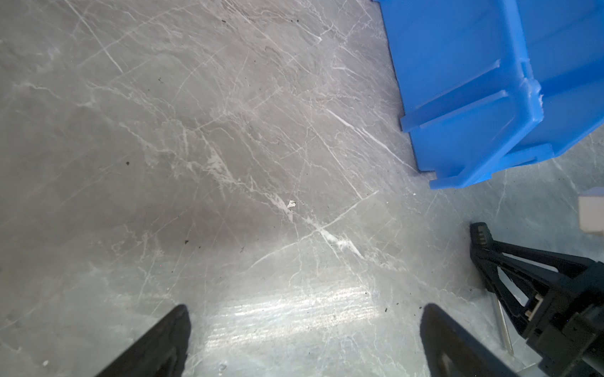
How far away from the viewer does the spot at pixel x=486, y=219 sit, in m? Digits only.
0.279
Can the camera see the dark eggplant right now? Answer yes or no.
No.
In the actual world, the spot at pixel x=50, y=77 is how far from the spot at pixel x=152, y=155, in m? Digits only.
0.077
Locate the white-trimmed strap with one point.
No white-trimmed strap in view.
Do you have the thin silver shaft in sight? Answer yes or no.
Yes.
